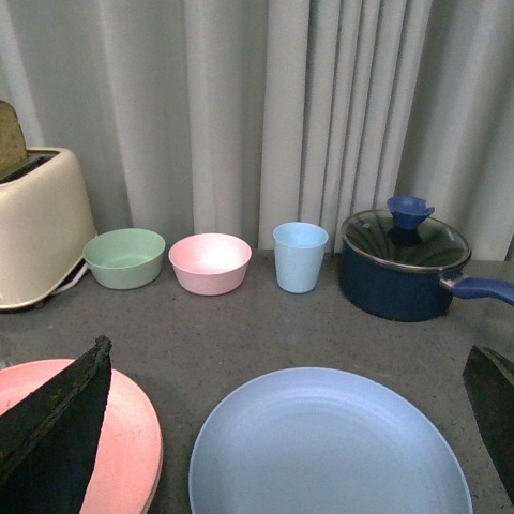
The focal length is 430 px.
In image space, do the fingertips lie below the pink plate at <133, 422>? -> No.
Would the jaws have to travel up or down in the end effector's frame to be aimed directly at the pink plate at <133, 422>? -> down
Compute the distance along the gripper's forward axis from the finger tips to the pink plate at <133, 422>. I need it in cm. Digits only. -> 18.4
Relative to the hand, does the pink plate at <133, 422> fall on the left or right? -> left
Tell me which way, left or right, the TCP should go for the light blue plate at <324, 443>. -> right
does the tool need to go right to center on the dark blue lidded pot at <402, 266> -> Yes.
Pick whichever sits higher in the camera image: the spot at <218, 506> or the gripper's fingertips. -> The gripper's fingertips.
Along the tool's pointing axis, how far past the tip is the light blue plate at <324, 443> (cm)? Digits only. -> 17.9
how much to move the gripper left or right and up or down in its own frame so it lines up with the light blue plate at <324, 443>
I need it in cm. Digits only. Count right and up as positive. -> (6.0, -27.0)
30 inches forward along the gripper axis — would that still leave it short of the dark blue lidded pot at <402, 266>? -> No.
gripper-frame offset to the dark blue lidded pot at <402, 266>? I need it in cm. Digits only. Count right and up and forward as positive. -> (17.2, -18.9, 36.3)
